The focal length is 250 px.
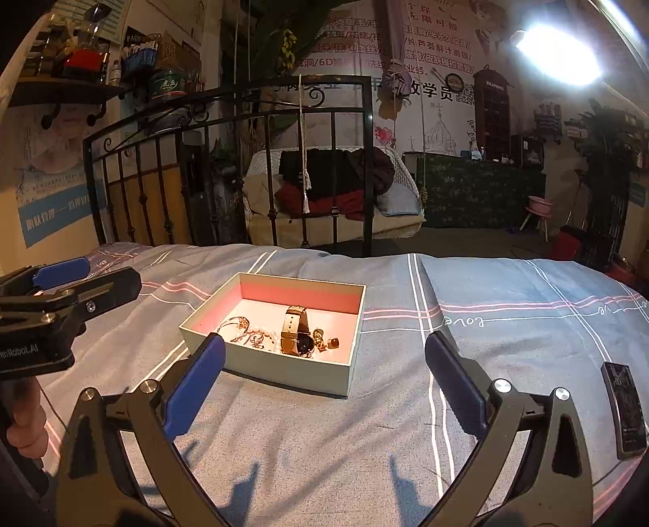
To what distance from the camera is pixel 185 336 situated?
0.254 meters

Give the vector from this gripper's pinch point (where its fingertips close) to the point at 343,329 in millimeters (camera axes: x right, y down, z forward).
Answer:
(25, 55, 198)

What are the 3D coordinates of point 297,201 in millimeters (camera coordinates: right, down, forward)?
(-149, -349, 1418)

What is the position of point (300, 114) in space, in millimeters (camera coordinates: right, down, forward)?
(-76, -488, 725)

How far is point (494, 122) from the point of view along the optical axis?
6.920 ft

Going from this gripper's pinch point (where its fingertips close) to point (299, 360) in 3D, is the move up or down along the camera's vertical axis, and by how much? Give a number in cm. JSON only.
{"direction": "down", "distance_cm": 5.4}

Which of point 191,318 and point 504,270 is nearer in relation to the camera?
point 191,318

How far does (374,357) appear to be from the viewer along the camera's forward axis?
0.892 feet

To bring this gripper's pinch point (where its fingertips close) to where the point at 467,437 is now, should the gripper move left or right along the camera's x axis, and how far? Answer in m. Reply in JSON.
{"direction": "right", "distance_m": 0.129}

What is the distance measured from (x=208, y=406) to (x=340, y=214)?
1.300 metres

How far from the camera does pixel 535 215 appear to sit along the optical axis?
205.8 centimetres

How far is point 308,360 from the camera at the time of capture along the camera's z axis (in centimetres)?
21.4

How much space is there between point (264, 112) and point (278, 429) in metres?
0.864

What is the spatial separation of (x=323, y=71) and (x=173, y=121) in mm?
1776

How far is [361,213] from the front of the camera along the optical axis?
1374 millimetres

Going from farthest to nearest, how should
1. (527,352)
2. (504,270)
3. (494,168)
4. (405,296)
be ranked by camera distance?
1. (494,168)
2. (504,270)
3. (405,296)
4. (527,352)

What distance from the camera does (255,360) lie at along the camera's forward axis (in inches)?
9.14

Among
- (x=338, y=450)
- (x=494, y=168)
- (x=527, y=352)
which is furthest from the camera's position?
(x=494, y=168)

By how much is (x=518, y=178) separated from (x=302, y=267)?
2.940 metres

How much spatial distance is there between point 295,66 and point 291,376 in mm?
2796

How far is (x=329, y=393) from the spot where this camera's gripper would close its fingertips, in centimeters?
13.7

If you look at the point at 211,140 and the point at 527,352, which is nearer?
the point at 527,352

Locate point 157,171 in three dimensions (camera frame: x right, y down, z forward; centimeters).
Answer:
(-66.6, -36.1, 78.9)

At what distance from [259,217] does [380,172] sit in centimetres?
85.2

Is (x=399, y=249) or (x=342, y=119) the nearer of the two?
(x=399, y=249)

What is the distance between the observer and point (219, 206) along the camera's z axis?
81.39 inches

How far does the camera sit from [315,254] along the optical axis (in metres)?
0.552
